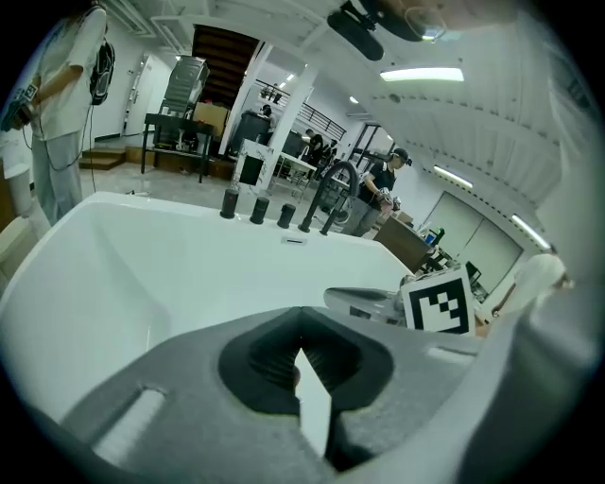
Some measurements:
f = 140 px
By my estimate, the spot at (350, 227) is 6 feet from the camera.
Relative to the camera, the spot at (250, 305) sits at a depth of 2 feet.
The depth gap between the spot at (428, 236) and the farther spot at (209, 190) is 2 feet.
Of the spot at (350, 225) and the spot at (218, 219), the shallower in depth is the spot at (218, 219).
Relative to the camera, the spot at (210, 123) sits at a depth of 5 feet.
